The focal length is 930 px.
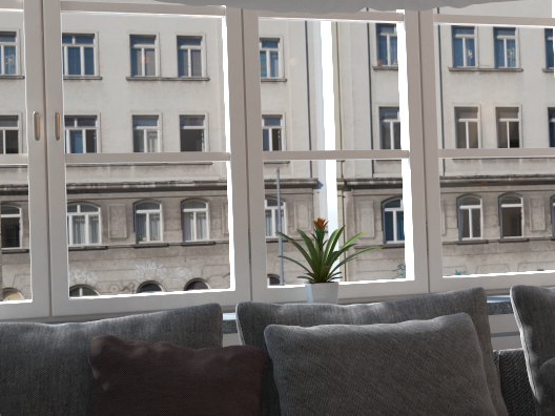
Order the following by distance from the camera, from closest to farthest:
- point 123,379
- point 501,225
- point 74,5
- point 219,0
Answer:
point 219,0, point 123,379, point 74,5, point 501,225

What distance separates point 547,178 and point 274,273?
684 inches

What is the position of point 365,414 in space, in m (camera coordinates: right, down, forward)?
(0.24, 0.57, 2.58)

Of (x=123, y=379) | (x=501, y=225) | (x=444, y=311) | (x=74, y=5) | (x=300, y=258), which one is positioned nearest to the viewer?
(x=123, y=379)

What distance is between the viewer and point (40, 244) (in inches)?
129

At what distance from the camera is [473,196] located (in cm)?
5228

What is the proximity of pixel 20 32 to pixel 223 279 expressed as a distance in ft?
64.4

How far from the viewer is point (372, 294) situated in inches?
138

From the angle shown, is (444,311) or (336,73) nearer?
(444,311)

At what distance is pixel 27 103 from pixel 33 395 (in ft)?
3.70

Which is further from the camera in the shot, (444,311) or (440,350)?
(444,311)

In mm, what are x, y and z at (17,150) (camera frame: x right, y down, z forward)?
(-15807, -3516, 59006)

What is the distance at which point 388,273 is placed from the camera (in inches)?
2102

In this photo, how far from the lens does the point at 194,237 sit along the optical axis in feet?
190

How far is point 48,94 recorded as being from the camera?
10.8 feet

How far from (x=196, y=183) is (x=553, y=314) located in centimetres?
5558

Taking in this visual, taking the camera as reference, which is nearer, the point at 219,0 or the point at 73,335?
the point at 219,0

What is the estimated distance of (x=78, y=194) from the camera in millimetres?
58818

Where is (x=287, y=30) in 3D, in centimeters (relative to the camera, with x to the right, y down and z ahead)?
(64, -1089, 5735)

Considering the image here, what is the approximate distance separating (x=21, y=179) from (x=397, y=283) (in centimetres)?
5774

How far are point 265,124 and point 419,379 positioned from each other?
55286 millimetres

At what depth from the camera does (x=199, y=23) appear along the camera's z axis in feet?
191

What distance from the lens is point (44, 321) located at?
10.8ft
